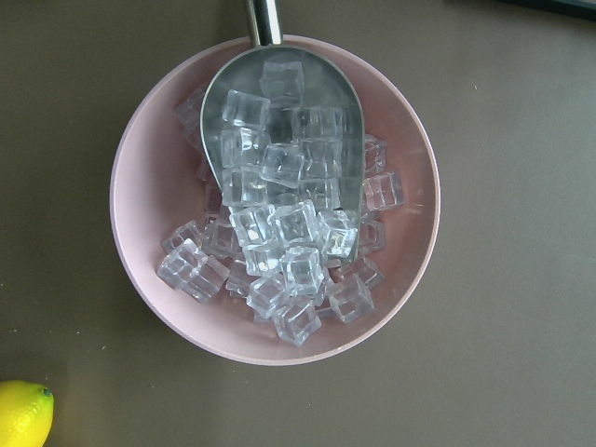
What is the distance between the camera and point x=98, y=157? Roughly is fine.
Answer:
About 350 mm from the camera.
Depth-wise, how much farther is point x=495, y=413 than point x=417, y=252? Roughly is fine.
Answer:
I'd say 93 mm.
What distance separates point x=346, y=425 from the camera? Roughly is fine.
Answer:
It's about 362 mm away.
Can you tell me whether point x=556, y=406 or point x=240, y=188 is closer to the camera?
Answer:
I'd say point x=240, y=188.
Give the depth of point x=5, y=32 relative to the camera. Roughly is fine.
Answer:
It's roughly 345 mm from the lens.
How far apart, point to point, are point x=417, y=252 and point x=346, y=425? Roughly is fine.
Answer:
About 179 mm, straight-line.
